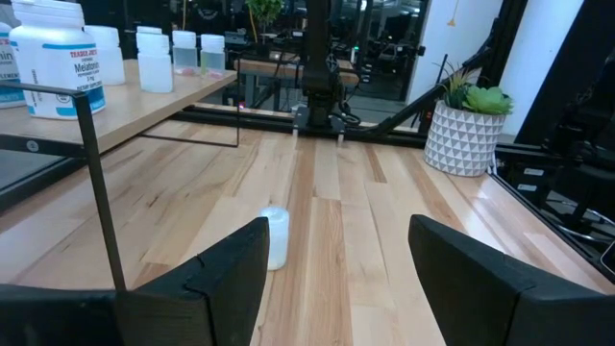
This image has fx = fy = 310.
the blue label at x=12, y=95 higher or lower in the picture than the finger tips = higher
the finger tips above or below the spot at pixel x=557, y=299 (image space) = above
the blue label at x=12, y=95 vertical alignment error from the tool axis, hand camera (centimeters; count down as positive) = -3.2
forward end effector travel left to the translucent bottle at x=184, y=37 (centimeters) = 36.9
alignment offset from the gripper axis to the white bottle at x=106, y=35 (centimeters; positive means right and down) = [-24.4, -8.7]
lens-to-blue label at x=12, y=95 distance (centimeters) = 24.6
